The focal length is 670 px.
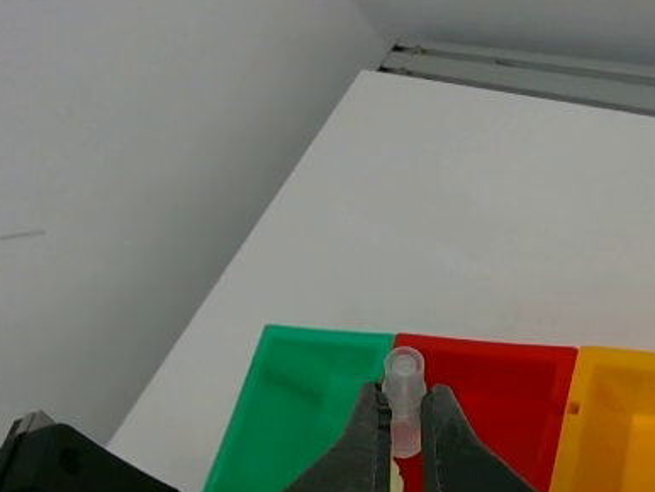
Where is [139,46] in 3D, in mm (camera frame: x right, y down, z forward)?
(-183, -197, 708)

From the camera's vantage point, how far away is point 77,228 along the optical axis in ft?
2.362

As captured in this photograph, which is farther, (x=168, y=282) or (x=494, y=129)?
(x=168, y=282)

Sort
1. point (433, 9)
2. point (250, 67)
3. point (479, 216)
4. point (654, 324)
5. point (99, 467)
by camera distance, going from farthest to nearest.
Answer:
point (250, 67) → point (433, 9) → point (479, 216) → point (654, 324) → point (99, 467)

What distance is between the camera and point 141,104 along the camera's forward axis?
72.3 cm

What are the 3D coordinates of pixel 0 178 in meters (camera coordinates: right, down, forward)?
(-0.300, -0.061, 0.668)

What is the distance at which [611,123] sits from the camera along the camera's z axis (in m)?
0.494

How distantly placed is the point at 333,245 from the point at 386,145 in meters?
0.113

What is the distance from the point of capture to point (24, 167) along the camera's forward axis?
0.677 meters

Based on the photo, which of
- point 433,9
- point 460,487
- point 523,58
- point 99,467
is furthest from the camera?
point 433,9

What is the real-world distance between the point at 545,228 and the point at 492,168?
8.6 cm

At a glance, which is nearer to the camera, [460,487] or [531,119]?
[460,487]

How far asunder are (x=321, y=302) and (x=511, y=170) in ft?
0.652

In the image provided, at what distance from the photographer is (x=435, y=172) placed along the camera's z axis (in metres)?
0.588

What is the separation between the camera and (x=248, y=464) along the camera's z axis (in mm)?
462

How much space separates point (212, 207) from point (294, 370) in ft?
1.158

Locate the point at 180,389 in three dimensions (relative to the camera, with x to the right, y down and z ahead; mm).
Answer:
(-139, 138, 652)

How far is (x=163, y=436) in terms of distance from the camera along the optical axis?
0.631m

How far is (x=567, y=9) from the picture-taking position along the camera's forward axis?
0.563 m

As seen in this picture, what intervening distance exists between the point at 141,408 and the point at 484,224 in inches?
15.21

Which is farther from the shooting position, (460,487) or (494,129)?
(494,129)

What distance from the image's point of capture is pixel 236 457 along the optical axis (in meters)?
0.454

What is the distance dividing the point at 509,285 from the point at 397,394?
363 millimetres
